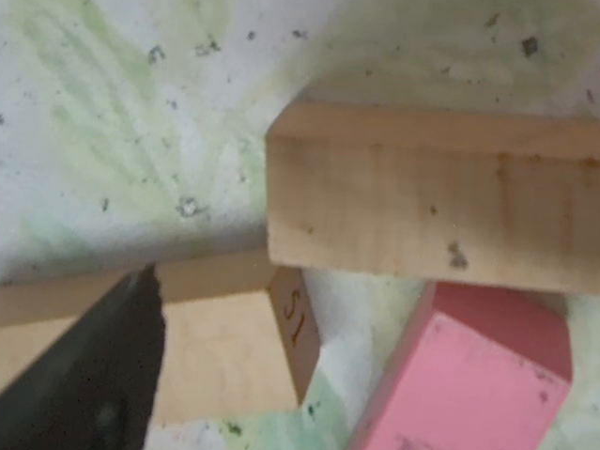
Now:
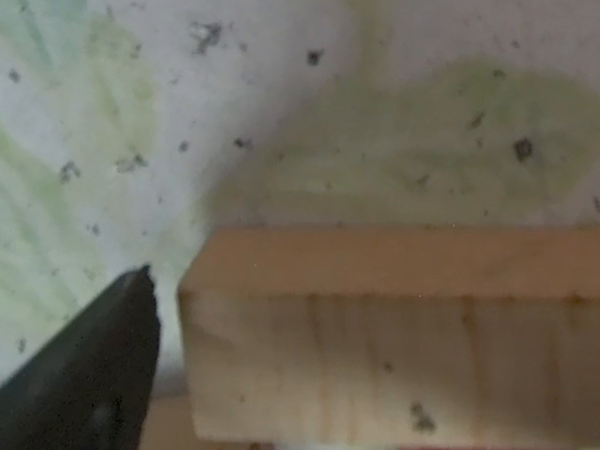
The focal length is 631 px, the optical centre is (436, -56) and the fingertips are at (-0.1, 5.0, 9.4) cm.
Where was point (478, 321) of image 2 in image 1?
[509, 174]
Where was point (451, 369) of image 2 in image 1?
[484, 215]
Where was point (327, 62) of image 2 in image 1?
out of view
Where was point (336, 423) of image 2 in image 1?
[386, 256]
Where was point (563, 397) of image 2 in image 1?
[574, 244]
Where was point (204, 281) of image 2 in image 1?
[285, 130]
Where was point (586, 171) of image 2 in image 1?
[581, 66]
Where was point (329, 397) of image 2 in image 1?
[382, 233]
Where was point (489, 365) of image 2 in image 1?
[516, 213]
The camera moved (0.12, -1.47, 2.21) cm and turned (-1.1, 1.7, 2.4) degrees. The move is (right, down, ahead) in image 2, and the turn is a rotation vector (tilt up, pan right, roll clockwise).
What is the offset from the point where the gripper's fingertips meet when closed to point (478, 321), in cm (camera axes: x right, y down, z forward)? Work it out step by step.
Same point in image 1: (509, 174)
Lens distortion: small
With the camera's turn undone = (509, 174) rotated by (1.1, -1.7, -2.4) degrees = (499, 157)
Disparity in y = 157 - 321 = -164 px
Pixels from centre = 157 - (-56) = 213 px
Depth = (focal length × move down - pixels from centre × move ahead) / disparity = (631 × (-1.47) - 213 × 2.21) / (-164) = (-927.57 - 470.73) / (-164) = -1398.3 / (-164) = 8.5 cm
Right of the camera ≈ 0.6 cm
Down from the camera ≈ 4.8 cm
Offset = (right, down, depth) - fingertips = (0.6, 4.8, 8.5) - (-0.1, 5.0, 9.4) = (0.7, -0.2, -0.9) cm
Is that point where the fingertips would close? yes
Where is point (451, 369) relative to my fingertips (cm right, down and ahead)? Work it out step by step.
Same point in image 1: (484, 215)
Lens distortion: small
With the camera's turn undone = (484, 215) rotated by (1.1, -1.7, -2.4) degrees = (476, 198)
Disparity in y = 198 - 369 = -171 px
Pixels from centre = 198 - (-56) = 254 px
Depth = (focal length × move down - pixels from centre × move ahead) / disparity = (631 × (-1.47) - 254 × 2.21) / (-171) = (-927.57 - 561.34) / (-171) = -1488.91 / (-171) = 8.7 cm
Right of the camera ≈ 0.2 cm
Down from the camera ≈ 5.5 cm
Offset = (right, down, depth) - fingertips = (0.2, 5.5, 8.7) - (-0.1, 5.0, 9.4) = (0.3, 0.5, -0.7) cm
Is that point where the fingertips would close? yes
